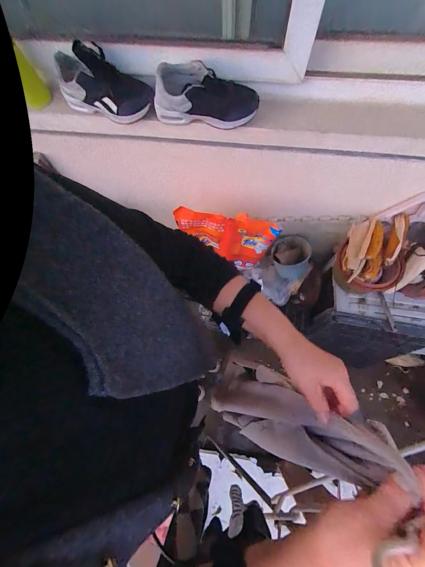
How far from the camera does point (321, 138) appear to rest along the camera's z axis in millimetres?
557

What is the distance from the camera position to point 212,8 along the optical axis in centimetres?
57.2

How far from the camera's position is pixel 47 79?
581 millimetres

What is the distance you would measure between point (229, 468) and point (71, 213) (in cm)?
129.9

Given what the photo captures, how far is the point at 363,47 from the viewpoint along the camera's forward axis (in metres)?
0.485

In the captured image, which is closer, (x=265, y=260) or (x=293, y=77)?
(x=293, y=77)

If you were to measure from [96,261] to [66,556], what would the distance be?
21.3 cm

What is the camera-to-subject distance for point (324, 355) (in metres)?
0.318

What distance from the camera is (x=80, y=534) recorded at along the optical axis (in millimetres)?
170

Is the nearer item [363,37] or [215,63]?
[363,37]

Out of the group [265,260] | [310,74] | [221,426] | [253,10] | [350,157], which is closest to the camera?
[310,74]

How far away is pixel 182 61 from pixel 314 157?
1.262ft

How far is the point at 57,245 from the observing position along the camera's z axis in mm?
189

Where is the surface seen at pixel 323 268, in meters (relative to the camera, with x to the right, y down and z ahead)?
(0.468, -0.062, 0.981)

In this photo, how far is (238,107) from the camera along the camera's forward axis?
0.529 metres

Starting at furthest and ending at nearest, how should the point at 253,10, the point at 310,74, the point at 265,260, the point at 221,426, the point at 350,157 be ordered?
the point at 221,426 > the point at 265,260 > the point at 253,10 > the point at 350,157 > the point at 310,74

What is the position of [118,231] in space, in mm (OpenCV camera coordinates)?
(-93, -52, 230)

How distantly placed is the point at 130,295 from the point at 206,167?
0.603 m

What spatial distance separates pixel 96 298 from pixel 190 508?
0.763 m

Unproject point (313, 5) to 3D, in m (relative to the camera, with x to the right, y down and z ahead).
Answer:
(0.166, -0.457, 0.382)

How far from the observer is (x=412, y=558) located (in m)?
0.175

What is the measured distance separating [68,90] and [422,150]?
33.81 inches

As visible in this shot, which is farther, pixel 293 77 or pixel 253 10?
pixel 253 10
